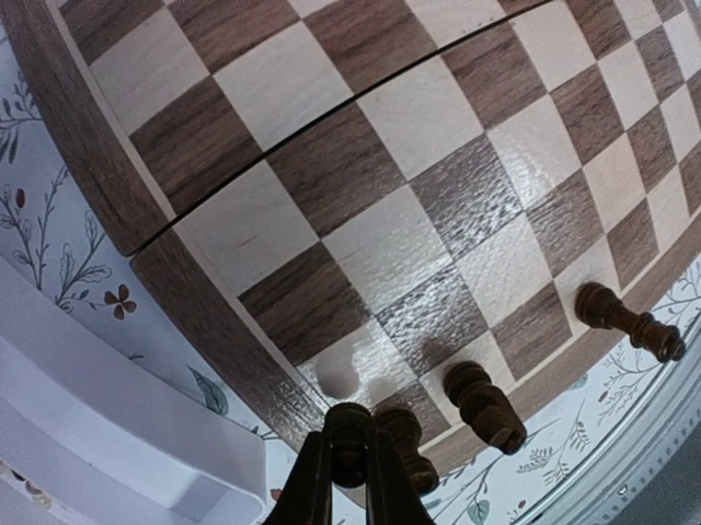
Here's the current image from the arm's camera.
The distance from the camera to the point at (234, 298) comes out to 108 mm.
The range offset of the point at (654, 247) beyond the point at (382, 462) is 54 mm.
Seen from the camera, the point at (354, 252) lies at a depth of 110 mm.
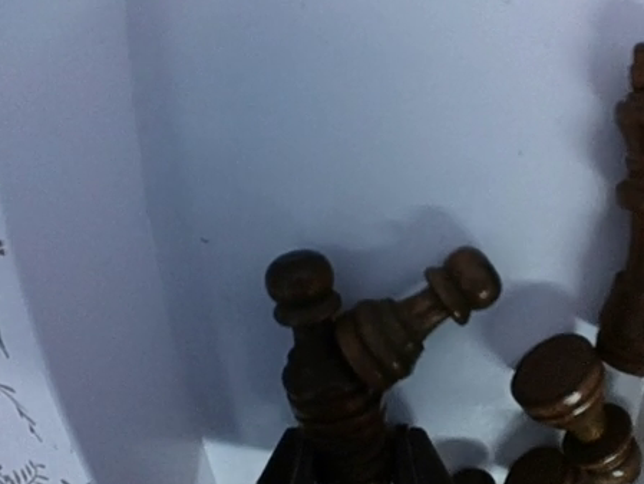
The distance from the camera to the point at (492, 0) comes out to 68 mm.
The range offset of the point at (515, 345) beyond the point at (16, 279) is 32 mm.
Seen from the camera, the point at (365, 95) lies at a depth of 76 mm.
